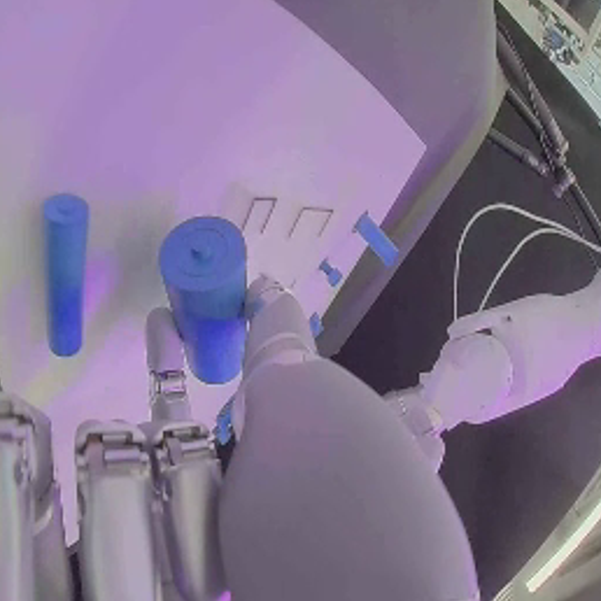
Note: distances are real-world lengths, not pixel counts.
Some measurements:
measured distance pixel (x=73, y=89) to pixel (x=257, y=234): 5 in
camera proximity pixel (x=196, y=73) vs the blue rod near (x=66, y=269): the blue rod near (x=66, y=269)
pixel (x=259, y=152) depth value: 6 in
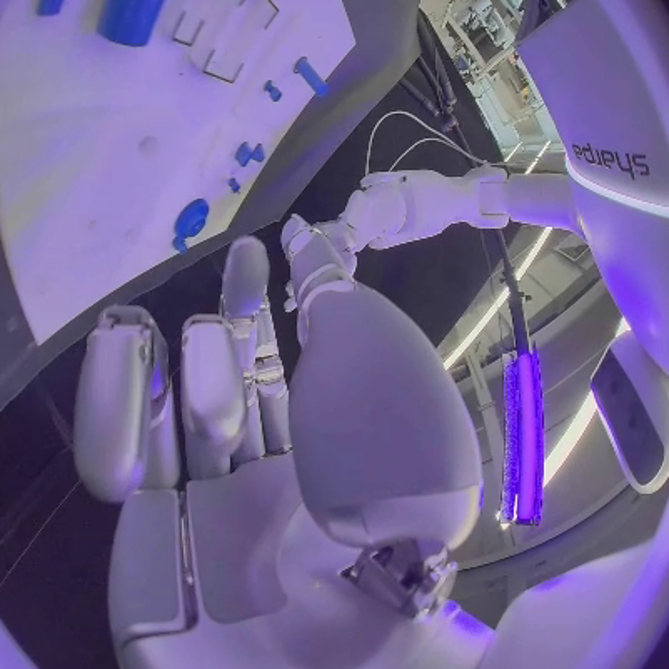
measured distance pixel (x=382, y=160) to the gear near (x=191, y=222): 26 in
camera proximity pixel (x=412, y=132) vs pixel (x=387, y=231): pixel (x=387, y=231)
the gear near (x=191, y=222) depth value: 10 in
